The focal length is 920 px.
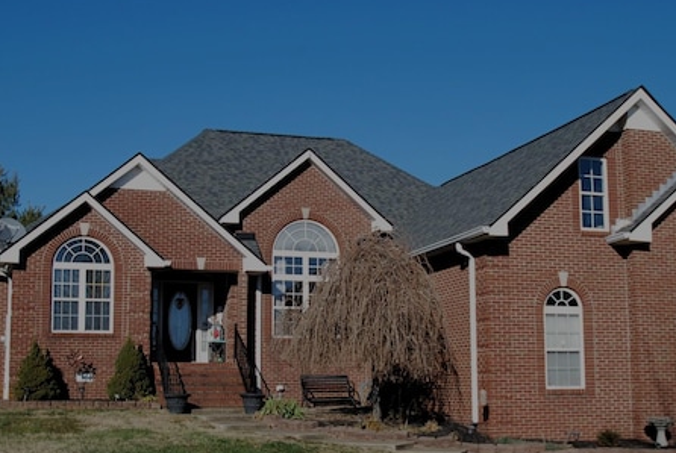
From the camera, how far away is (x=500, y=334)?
18595 mm

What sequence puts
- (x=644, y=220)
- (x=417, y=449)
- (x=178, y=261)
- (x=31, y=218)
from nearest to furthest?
(x=417, y=449) < (x=644, y=220) < (x=178, y=261) < (x=31, y=218)

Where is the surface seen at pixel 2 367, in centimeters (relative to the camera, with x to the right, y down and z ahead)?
(-821, 345, 2251)

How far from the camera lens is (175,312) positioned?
24615 millimetres

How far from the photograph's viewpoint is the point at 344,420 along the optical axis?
19.3 metres

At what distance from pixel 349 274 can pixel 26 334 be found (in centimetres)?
810

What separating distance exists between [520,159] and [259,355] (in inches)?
330

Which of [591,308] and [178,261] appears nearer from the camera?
[591,308]

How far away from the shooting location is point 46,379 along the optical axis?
2056cm

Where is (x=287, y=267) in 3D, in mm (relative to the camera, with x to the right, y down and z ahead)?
(-1378, 1114, 24953)

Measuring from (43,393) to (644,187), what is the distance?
14.1 metres

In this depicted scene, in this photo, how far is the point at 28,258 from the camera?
21.4 m

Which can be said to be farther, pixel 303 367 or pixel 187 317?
pixel 187 317

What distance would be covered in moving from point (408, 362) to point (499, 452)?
2.77m

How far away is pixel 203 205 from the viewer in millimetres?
25590

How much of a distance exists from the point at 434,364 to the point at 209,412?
499 cm

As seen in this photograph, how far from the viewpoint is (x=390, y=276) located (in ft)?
59.3

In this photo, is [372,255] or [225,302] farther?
[225,302]

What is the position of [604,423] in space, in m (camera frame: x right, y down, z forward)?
(5.50, 4.08, 18.81)

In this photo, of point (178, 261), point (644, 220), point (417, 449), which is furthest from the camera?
point (178, 261)

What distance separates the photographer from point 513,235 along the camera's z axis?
19.0 m

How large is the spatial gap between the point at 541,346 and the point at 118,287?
32.5 ft

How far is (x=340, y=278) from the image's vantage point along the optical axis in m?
18.4
